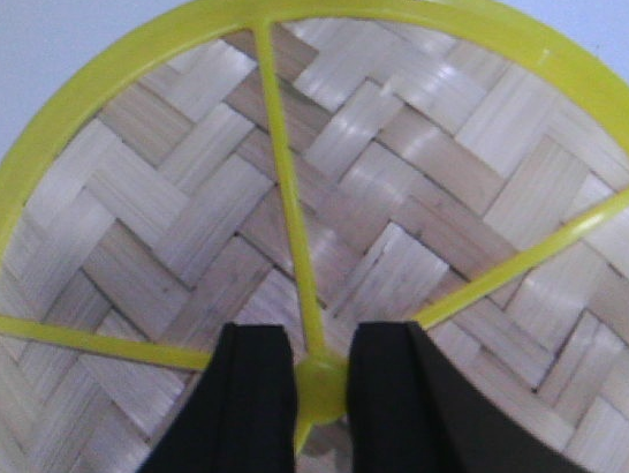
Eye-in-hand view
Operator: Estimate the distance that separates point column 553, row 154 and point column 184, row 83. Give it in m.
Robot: 0.135 meters.
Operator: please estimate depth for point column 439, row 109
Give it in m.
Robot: 0.202 meters.
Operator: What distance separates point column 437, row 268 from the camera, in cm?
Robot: 19.1 centimeters.
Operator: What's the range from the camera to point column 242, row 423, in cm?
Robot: 9.1 centimeters.
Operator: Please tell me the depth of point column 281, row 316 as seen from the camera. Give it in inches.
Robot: 7.3 inches.
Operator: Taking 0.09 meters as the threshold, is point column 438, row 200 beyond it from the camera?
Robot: Yes.
